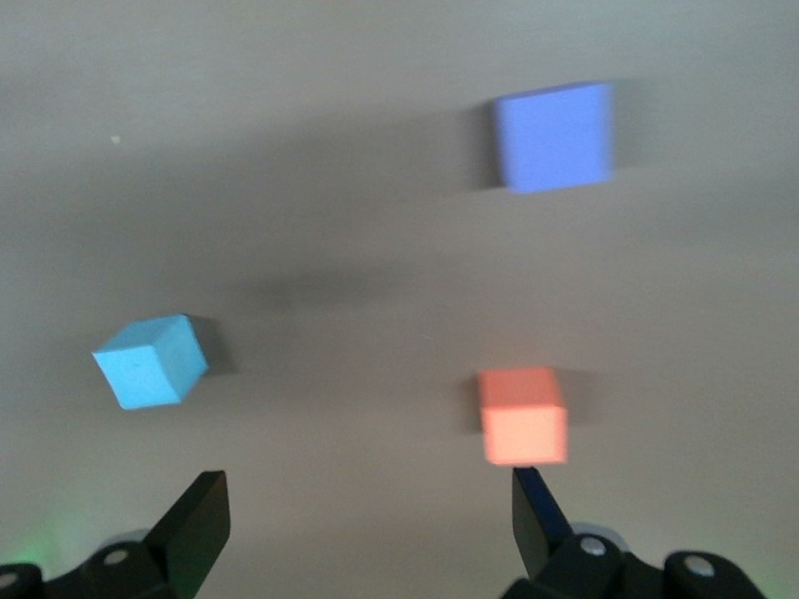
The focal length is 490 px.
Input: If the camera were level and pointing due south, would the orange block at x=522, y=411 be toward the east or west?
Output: West.
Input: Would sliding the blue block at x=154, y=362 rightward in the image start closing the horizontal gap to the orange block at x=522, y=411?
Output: Yes.
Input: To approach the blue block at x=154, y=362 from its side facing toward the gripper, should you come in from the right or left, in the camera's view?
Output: Right.
